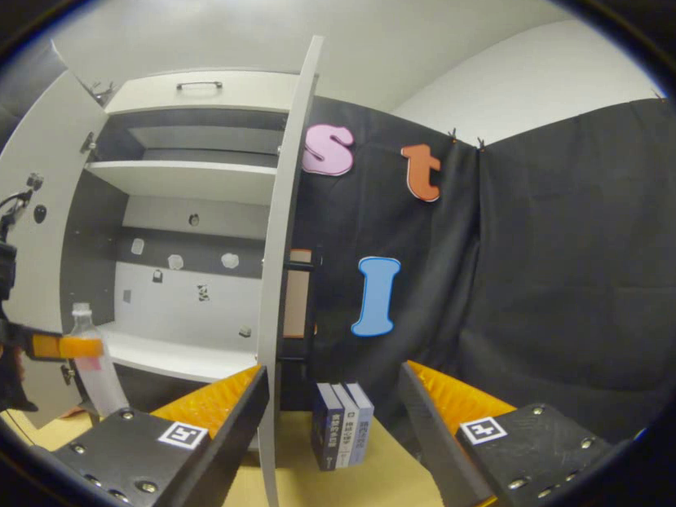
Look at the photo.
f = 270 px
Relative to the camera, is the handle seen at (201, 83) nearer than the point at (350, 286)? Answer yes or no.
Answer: Yes.
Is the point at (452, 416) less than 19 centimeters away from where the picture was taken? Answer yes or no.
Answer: Yes.
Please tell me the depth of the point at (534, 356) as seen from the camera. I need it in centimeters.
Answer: About 54 centimeters.
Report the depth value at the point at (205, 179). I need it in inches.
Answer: About 20 inches.
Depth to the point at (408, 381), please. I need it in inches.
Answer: About 5 inches.
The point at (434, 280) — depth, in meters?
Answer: About 0.84 meters.
